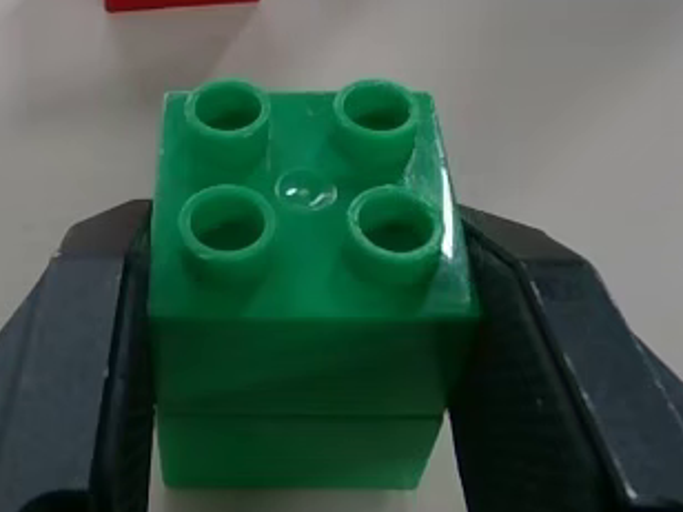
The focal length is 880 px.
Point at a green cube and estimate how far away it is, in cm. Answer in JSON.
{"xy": [309, 273], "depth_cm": 8.0}
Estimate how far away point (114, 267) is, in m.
0.075
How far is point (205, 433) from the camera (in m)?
0.094
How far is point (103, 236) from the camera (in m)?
0.082
